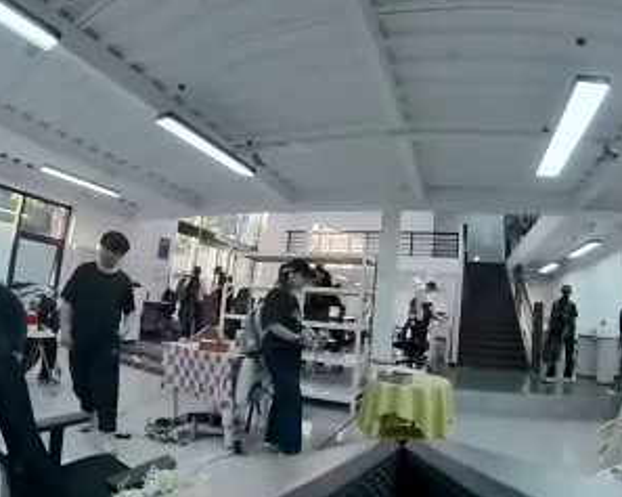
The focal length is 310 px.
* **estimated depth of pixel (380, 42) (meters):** 1.77
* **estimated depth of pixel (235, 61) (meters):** 2.29
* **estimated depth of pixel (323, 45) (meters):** 2.01
